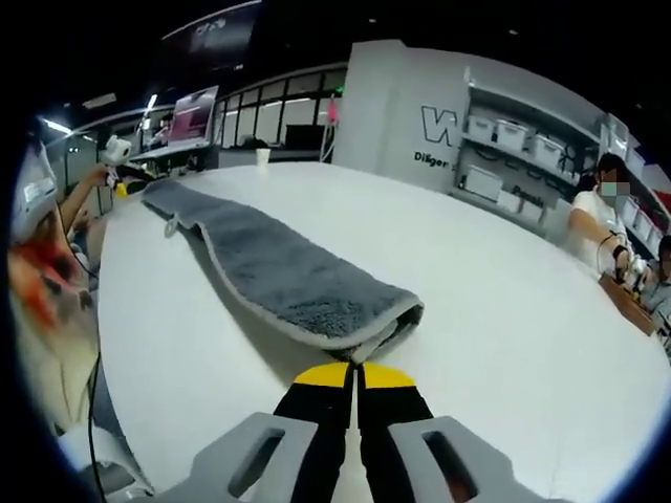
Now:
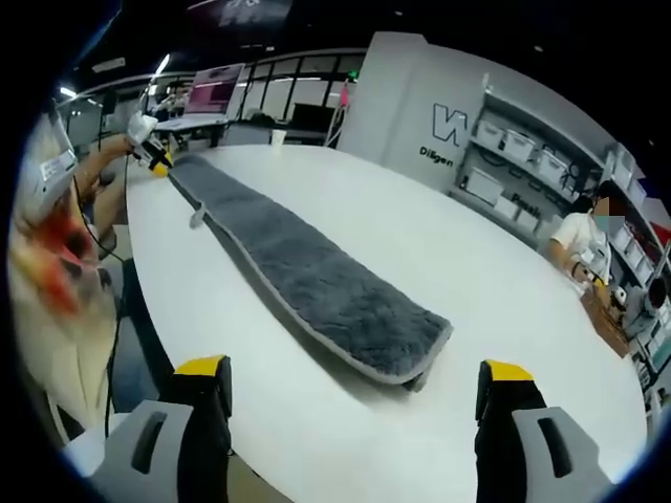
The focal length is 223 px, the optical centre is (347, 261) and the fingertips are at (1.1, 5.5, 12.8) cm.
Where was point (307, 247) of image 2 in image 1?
[265, 237]
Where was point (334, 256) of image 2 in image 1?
[292, 241]
